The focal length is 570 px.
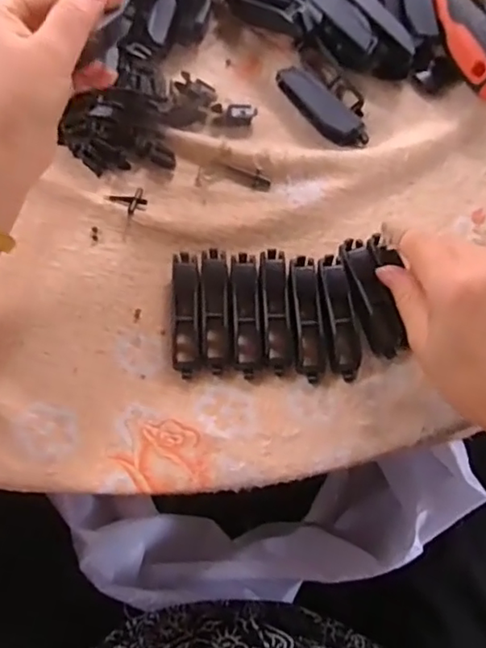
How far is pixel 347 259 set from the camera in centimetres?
35.7

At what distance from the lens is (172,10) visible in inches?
15.44

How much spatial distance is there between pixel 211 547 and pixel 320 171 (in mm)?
423

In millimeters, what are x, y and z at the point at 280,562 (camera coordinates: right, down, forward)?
(35, 221, 526)

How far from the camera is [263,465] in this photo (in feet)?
1.103

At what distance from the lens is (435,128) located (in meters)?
0.392

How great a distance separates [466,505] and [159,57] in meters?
0.437

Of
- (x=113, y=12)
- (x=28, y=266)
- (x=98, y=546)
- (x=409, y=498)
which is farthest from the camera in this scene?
(x=409, y=498)

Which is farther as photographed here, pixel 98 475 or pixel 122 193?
pixel 122 193

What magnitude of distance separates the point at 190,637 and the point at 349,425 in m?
0.193

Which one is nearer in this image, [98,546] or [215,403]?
[215,403]

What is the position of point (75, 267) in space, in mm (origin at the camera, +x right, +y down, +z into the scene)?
(-106, -35, 365)

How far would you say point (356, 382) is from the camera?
0.350 metres

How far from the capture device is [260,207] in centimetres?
37.4

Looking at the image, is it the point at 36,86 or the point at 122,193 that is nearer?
the point at 36,86

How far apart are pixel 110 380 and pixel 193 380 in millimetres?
51

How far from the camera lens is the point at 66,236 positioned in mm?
368

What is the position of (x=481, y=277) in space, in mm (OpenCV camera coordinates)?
(118, -23, 284)

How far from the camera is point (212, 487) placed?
1.096ft

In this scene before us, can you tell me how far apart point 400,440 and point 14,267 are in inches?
10.32

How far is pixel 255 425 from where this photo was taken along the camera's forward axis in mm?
343

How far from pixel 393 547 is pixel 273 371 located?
259mm

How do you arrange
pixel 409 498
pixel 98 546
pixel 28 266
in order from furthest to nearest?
pixel 409 498
pixel 98 546
pixel 28 266
